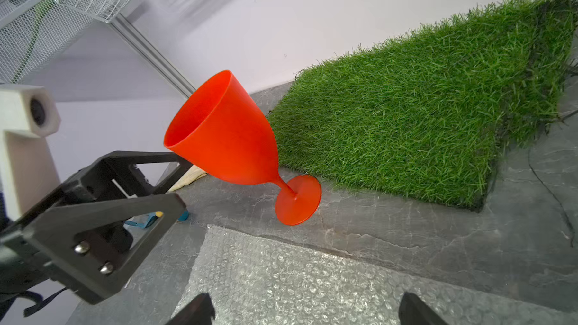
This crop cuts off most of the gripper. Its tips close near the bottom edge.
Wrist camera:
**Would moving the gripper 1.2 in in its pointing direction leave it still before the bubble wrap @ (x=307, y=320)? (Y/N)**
Y

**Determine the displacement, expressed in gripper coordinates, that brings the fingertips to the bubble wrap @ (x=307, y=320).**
0.1 in right, 4.9 in down, 3.0 in forward

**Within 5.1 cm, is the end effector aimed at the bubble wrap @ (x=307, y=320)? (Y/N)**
N

